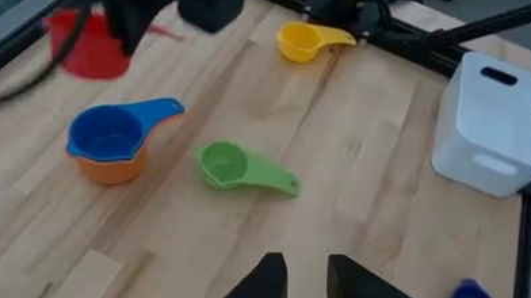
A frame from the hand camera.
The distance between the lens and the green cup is 54.0 cm.
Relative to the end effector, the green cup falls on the left.
